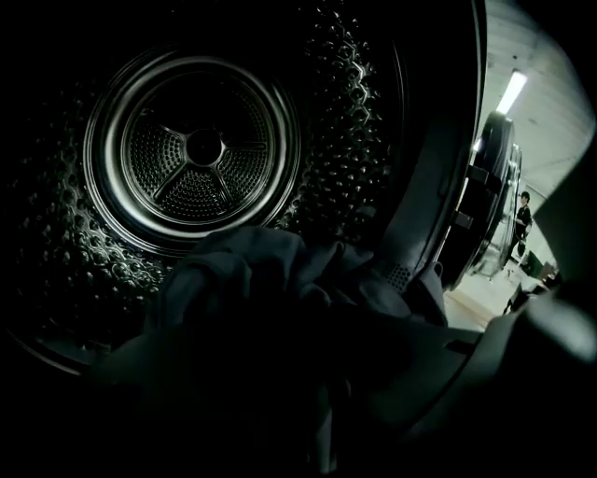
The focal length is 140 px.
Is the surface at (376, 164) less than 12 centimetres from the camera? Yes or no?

No

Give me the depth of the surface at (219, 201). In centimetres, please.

I'd estimate 36.9 centimetres.

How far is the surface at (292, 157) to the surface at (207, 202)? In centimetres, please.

29.7 centimetres or so.

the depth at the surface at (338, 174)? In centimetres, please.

36.1 centimetres from the camera.

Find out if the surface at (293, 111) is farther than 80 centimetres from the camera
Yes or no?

No

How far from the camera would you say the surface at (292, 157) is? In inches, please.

I'd estimate 16.7 inches.

